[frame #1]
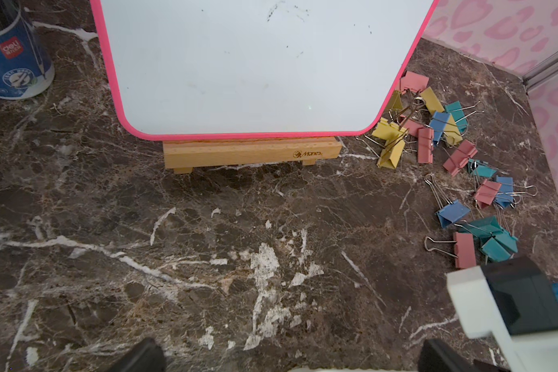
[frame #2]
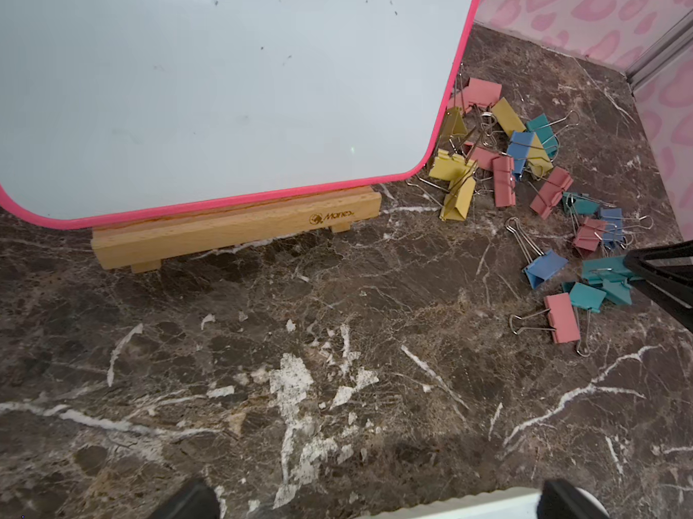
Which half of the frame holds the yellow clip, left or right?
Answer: right
